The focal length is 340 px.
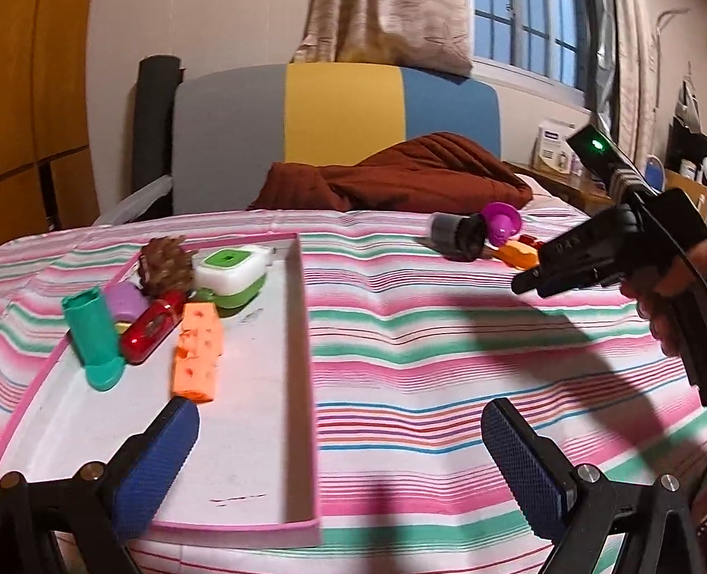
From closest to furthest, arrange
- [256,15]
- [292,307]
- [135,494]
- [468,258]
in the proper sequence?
1. [135,494]
2. [292,307]
3. [468,258]
4. [256,15]

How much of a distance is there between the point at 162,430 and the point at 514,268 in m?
0.408

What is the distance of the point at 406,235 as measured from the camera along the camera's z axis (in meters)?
0.451

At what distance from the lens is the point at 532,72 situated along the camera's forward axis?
1.286 m

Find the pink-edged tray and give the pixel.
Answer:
(300, 354)

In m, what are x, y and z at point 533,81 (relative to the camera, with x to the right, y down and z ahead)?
(0.910, -1.032, 1.293)

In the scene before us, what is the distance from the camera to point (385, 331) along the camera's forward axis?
27.7 centimetres

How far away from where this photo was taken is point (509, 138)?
1.340m

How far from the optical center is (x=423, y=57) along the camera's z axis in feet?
3.151

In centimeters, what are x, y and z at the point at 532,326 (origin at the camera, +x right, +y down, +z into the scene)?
(16.2, 3.5, 27.5)

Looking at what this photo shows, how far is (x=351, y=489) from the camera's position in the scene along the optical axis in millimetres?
143

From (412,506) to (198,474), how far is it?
108 mm

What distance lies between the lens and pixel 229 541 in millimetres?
102

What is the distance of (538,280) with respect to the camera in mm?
251

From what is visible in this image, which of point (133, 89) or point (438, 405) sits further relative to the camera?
point (133, 89)

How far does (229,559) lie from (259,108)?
1109 mm

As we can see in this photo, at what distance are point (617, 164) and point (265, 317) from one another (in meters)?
0.290

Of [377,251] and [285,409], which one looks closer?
[285,409]
